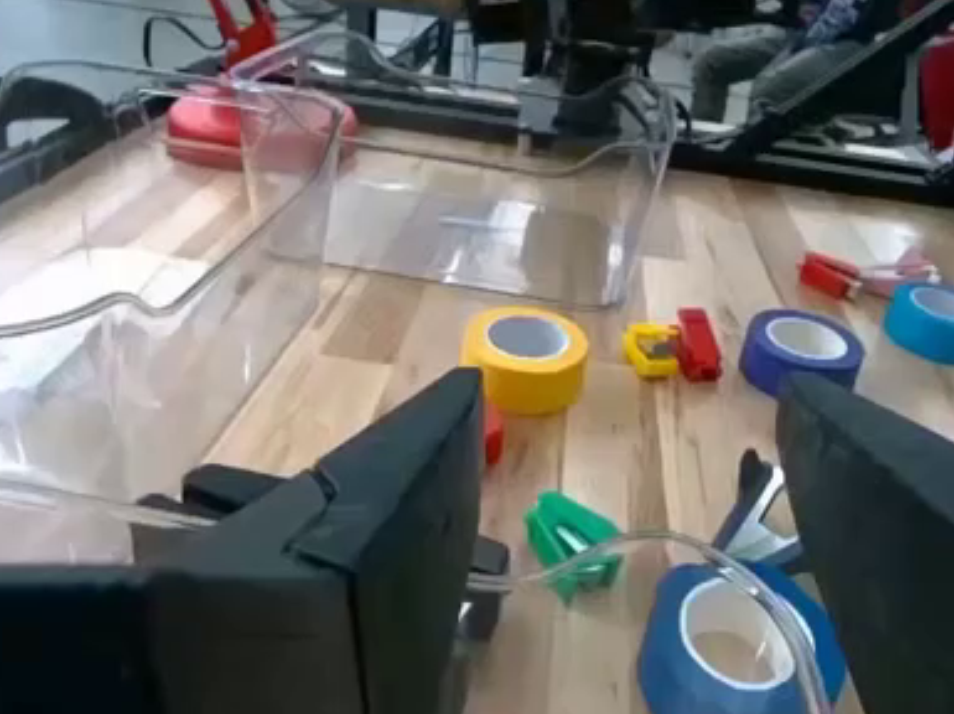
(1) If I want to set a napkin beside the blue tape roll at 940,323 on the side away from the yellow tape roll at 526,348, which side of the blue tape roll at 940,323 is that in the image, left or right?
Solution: Right
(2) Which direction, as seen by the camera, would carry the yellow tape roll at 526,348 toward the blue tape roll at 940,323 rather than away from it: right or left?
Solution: Right
